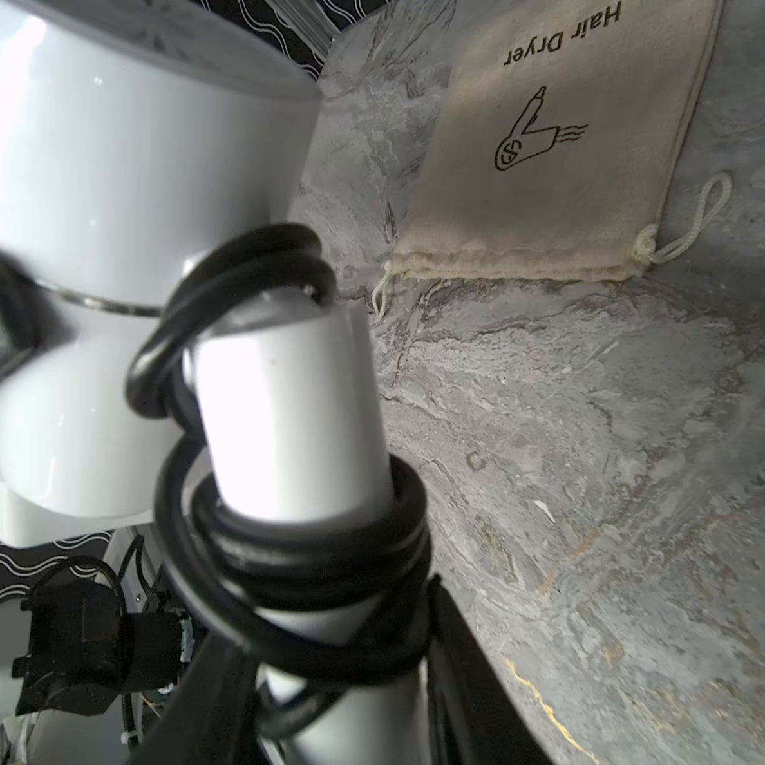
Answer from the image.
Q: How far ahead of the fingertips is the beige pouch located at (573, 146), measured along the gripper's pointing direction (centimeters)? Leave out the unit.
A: 26.6
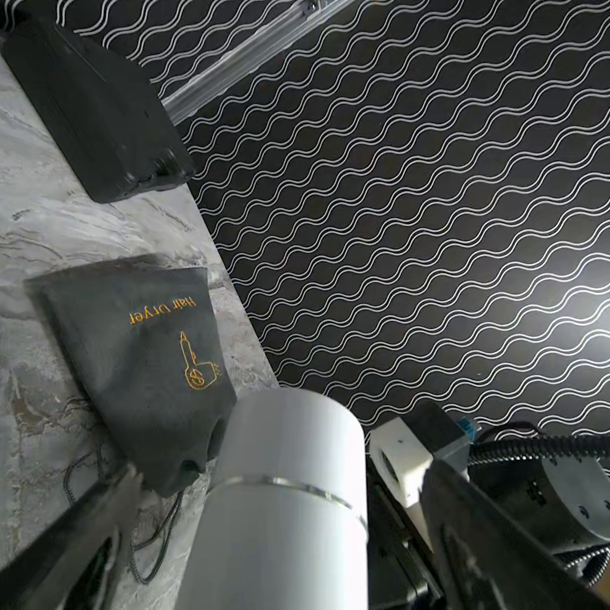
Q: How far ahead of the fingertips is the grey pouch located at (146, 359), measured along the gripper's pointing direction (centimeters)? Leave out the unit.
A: 20.5
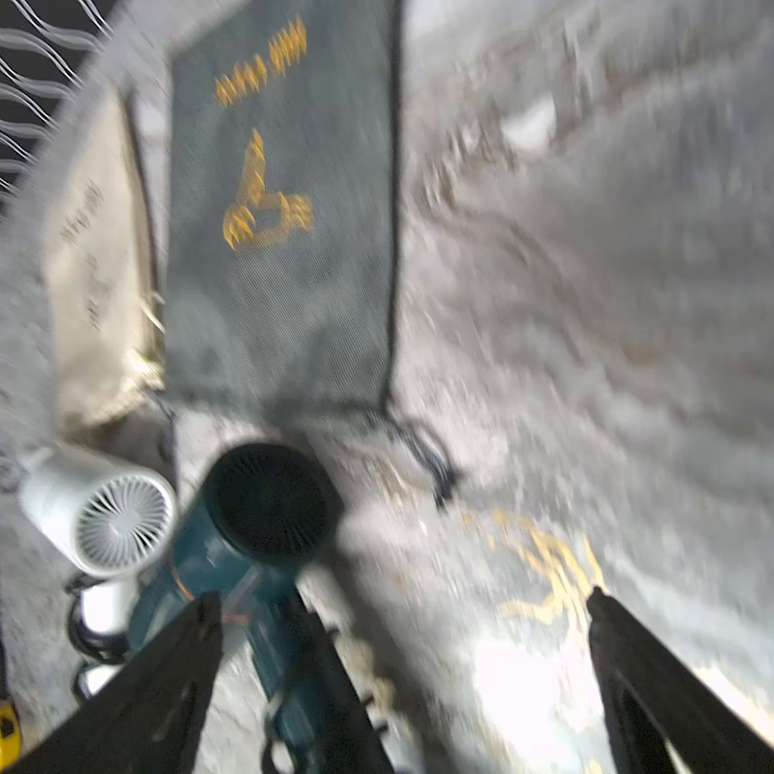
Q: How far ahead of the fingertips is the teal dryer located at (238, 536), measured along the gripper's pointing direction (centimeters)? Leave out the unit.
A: 6.9
